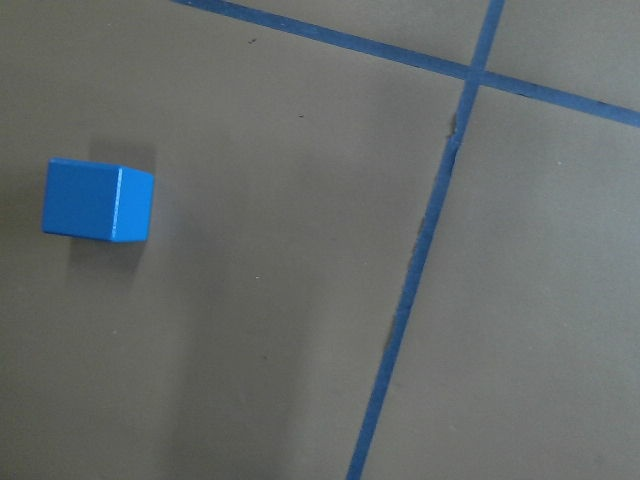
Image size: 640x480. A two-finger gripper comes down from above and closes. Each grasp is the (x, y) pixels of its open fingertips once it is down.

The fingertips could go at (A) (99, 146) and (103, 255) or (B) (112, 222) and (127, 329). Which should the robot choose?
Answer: A

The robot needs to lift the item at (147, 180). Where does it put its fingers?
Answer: [[105, 254], [106, 148]]

